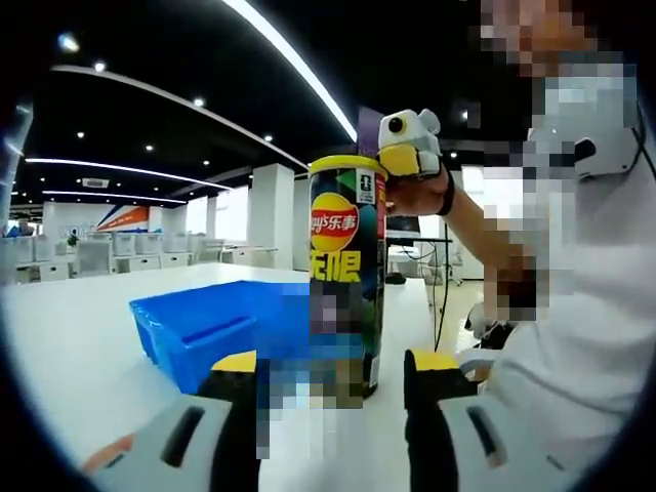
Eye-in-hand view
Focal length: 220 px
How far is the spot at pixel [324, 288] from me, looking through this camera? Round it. 6 in.
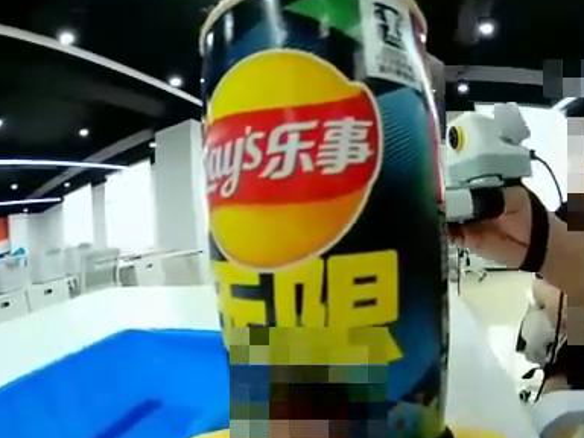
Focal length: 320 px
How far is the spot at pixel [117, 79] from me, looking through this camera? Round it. 120 in.
